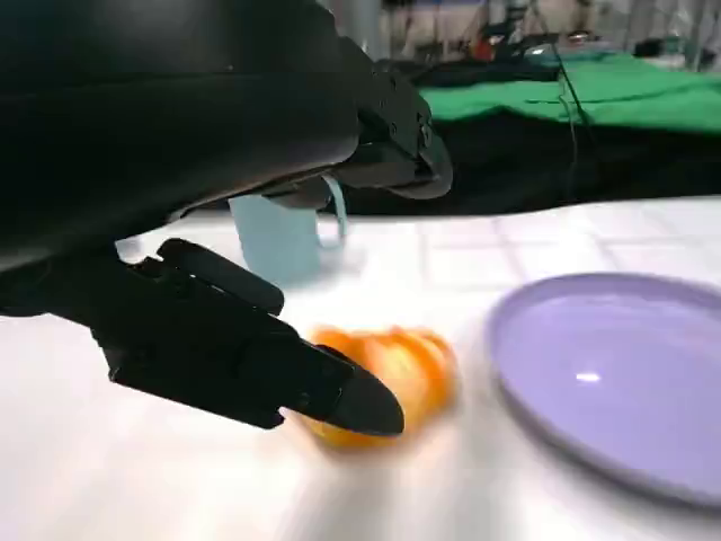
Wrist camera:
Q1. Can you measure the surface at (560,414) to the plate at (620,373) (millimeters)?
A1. 59

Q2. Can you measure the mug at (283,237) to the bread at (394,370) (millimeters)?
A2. 192

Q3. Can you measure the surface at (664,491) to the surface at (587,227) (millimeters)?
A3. 342

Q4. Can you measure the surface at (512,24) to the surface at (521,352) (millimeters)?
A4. 1032

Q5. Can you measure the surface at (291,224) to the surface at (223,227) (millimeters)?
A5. 225

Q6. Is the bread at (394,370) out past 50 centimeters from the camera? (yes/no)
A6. No

